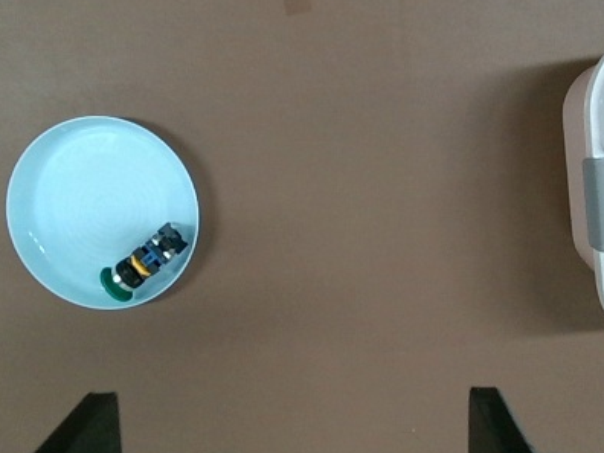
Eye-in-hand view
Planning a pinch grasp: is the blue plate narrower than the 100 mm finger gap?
no
